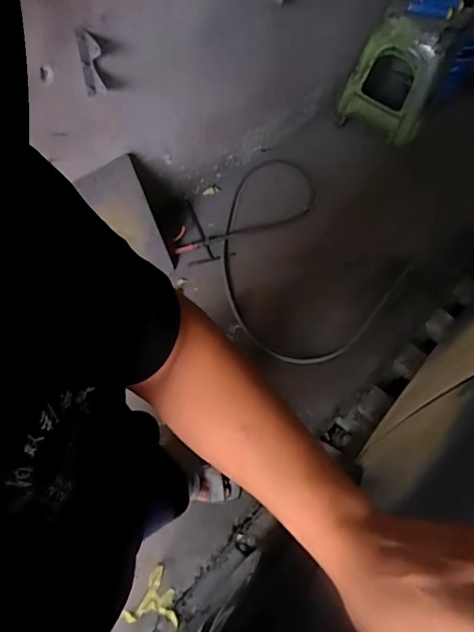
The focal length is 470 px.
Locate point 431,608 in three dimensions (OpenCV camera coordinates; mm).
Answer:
(105, 159, 256)

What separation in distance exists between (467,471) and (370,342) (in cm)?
117.3

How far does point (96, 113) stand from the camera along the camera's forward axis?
1.165 m

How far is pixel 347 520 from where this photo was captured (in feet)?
1.057

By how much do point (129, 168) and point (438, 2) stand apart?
107.0 centimetres

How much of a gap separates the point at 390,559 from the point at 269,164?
1.723 meters

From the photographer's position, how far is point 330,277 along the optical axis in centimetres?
171.8

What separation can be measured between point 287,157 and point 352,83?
36.0 centimetres

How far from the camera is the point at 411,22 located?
1487 mm

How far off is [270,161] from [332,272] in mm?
515

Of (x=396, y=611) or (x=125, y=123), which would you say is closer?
(x=396, y=611)

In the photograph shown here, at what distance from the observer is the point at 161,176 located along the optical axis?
1552 mm

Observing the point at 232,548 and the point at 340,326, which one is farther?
the point at 340,326

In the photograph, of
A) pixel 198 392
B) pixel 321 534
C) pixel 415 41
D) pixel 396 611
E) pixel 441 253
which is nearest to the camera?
pixel 396 611

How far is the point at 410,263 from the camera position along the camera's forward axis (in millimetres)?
1710

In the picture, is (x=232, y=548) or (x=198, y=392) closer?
(x=198, y=392)

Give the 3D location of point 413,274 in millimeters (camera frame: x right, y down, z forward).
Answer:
(631, -148, 1689)

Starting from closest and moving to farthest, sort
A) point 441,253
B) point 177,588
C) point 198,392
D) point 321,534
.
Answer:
1. point 321,534
2. point 198,392
3. point 177,588
4. point 441,253

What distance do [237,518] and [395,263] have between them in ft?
3.401

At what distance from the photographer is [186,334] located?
0.382m

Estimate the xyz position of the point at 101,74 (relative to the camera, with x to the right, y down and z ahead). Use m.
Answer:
(-0.311, -0.555, 1.082)

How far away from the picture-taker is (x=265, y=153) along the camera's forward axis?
73.69 inches

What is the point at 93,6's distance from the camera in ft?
3.134
